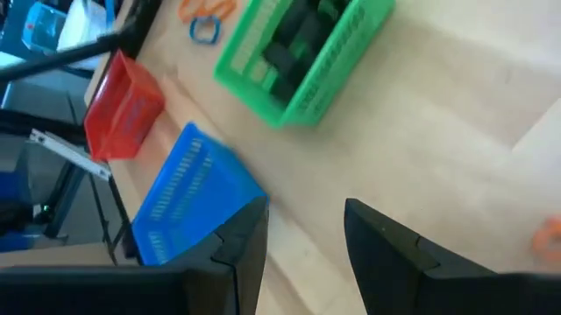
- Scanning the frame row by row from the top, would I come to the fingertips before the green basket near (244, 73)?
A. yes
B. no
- B.
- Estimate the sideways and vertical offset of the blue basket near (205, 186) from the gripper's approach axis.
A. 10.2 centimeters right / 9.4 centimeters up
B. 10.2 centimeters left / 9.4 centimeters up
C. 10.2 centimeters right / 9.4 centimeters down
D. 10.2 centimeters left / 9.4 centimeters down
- D.
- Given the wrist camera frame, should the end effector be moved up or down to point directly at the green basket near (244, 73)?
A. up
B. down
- A.
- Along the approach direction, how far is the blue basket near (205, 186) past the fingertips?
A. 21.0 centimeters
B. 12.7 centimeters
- A.
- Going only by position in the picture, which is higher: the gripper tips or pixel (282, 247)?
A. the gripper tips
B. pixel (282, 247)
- A.
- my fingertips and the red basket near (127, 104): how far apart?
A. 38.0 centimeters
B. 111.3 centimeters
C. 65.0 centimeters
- A.
